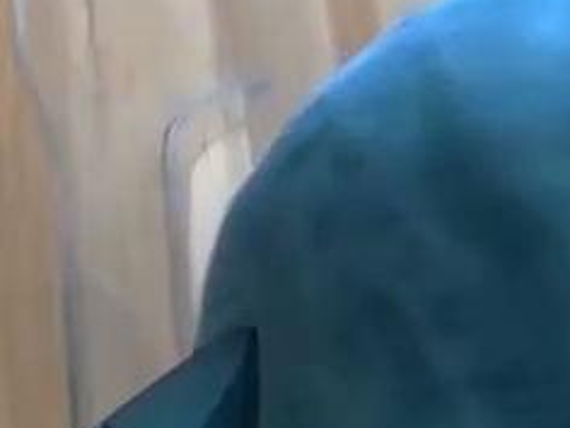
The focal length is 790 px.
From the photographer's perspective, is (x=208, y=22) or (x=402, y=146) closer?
(x=402, y=146)

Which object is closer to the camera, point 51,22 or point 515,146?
point 515,146

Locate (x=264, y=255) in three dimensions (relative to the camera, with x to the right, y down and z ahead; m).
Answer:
(-0.002, 0.005, 0.096)

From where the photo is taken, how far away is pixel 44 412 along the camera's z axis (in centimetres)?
27.7

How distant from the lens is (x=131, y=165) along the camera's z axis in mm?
290

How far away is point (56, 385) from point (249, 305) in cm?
20.3

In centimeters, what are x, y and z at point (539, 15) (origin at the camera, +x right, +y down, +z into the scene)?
(2.6, -2.0, 7.9)

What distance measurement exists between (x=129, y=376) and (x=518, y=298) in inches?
8.83

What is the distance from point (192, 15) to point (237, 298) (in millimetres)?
217

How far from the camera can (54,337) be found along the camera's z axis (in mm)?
281

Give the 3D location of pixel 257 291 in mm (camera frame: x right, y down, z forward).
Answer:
(-3, 10, 97)

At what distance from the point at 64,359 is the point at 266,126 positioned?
11.1 centimetres

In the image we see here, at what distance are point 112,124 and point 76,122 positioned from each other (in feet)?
0.044

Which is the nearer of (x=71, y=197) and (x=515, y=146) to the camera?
(x=515, y=146)

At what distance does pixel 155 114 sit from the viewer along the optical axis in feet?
0.959

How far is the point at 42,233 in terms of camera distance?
0.287 metres

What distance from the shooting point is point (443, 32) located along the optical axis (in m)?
0.085

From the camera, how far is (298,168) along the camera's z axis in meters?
0.094

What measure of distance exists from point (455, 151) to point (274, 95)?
21.7cm

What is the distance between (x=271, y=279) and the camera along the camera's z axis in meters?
0.095

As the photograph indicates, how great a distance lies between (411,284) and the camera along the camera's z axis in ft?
0.265
